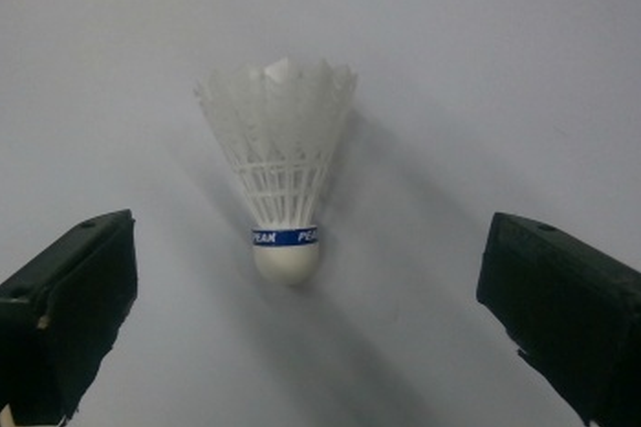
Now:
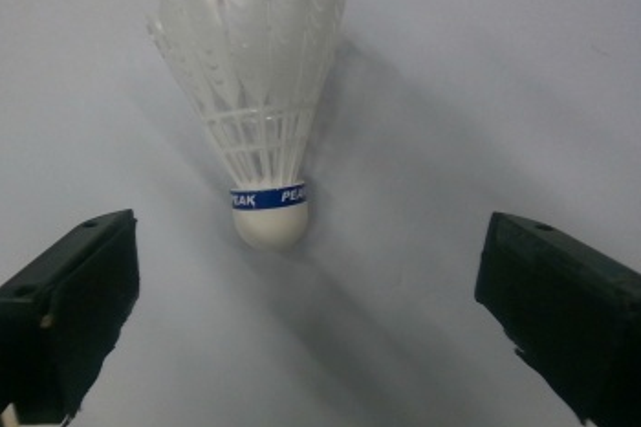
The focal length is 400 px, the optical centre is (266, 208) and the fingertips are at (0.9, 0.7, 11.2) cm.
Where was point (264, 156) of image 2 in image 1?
[285, 201]
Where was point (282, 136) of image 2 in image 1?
[302, 185]
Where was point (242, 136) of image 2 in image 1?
[269, 183]
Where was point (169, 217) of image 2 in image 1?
[191, 251]
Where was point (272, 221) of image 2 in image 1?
[289, 256]
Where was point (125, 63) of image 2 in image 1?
[164, 117]
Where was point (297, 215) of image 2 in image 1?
[310, 253]
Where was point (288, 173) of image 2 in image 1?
[304, 216]
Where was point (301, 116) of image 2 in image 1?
[317, 169]
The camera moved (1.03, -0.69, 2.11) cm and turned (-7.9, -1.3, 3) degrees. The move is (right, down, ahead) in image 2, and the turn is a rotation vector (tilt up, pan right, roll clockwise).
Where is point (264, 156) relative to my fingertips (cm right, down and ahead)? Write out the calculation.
Same point in image 1: (285, 201)
Lens distortion: small
Without the rotation = (285, 201) rotated by (7.9, 1.3, -3) degrees = (293, 144)
Parallax in x = 293 - 264 = 29 px
Pixels from centre = 293 - 266 = 27 px
Depth = (focal length · move right - pixels from centre · move ahead) / parallax = (400 · 1.03 - 27 · 2.11) / 29 = (412 - 56.97) / 29 = 355.03 / 29 = 12.2 cm
Right of the camera = (x - centre x) · depth / focal length = (264 - 266) · 12.2 / 400 = -0.1 cm
Down from the camera = (y - centre y) · depth / focal length = (156 - 208) · 12.2 / 400 = -1.6 cm
Offset = (right, down, depth) - fingertips = (-0.1, -1.6, 12.2) - (0.9, 0.7, 11.2) = (-1.0, -2.3, 1.0) cm
Between the fingers? no
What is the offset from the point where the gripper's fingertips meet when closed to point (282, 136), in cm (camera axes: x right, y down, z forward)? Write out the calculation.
Same point in image 1: (302, 185)
Lens distortion: small
Without the rotation = (302, 185) rotated by (7.9, 1.3, -3) degrees = (309, 127)
Parallax in x = 309 - 282 = 27 px
Pixels from centre = 309 - 266 = 43 px
Depth = (focal length · move right - pixels from centre · move ahead) / parallax = (400 · 1.03 - 43 · 2.11) / 27 = (412 - 90.73) / 27 = 321.27 / 27 = 11.9 cm
Right of the camera = (x - centre x) · depth / focal length = (282 - 266) · 11.9 / 400 = 0.5 cm
Down from the camera = (y - centre y) · depth / focal length = (136 - 208) · 11.9 / 400 = -2.1 cm
Offset = (right, down, depth) - fingertips = (0.5, -2.1, 11.9) - (0.9, 0.7, 11.2) = (-0.4, -2.8, 0.7) cm
Between the fingers? no
